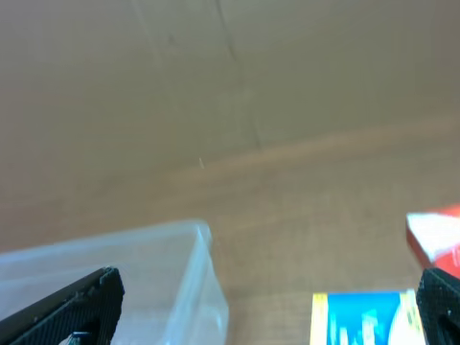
Prompt: Tell the distance of the fingers tips to the container at x=175, y=320. [centimetres] Just the number.
Response: 12.5

